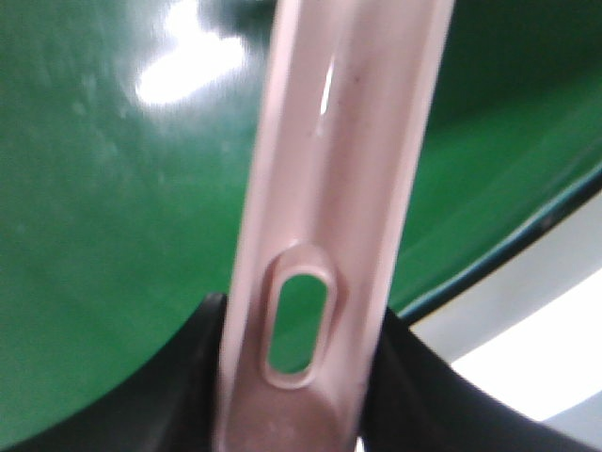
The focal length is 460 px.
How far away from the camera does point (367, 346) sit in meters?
0.099

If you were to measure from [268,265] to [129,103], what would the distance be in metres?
0.120

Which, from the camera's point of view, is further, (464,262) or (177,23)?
(464,262)

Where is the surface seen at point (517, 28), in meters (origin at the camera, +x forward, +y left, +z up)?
(0.167, -0.082, 0.064)

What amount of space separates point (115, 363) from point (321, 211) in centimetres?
22.8

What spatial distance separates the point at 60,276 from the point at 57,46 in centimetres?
12.4

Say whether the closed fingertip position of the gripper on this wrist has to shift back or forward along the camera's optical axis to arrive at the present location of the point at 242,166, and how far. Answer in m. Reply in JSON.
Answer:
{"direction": "forward", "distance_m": 0.087}

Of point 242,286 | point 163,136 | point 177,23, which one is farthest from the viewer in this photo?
point 163,136

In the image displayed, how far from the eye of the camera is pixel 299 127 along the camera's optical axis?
0.351ft

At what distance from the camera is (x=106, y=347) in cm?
27.8

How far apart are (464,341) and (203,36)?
16.9 centimetres

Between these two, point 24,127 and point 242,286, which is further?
point 24,127

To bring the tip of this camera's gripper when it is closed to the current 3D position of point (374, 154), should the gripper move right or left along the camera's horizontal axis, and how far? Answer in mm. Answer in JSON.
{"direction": "right", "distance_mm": 19}

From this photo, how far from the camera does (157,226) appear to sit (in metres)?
0.228

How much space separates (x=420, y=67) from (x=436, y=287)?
6.21 inches

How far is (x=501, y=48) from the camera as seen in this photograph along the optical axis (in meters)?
0.171

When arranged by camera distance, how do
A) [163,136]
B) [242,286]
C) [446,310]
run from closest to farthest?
[242,286] → [163,136] → [446,310]

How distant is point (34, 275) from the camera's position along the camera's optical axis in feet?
0.822

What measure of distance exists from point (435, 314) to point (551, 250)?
0.201ft

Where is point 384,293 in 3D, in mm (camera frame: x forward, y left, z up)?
(100, -21, -19)

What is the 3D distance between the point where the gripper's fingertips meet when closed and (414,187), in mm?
109

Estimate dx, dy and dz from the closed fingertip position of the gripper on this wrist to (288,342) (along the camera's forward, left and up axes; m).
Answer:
(0.143, 0.000, -0.047)

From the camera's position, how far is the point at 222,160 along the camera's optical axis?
20.6 cm

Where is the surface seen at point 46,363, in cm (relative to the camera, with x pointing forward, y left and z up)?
(29.0, 14.9, -9.8)

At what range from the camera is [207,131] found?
0.654 feet

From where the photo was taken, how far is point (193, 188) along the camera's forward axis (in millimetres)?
215

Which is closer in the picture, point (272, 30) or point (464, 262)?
point (272, 30)
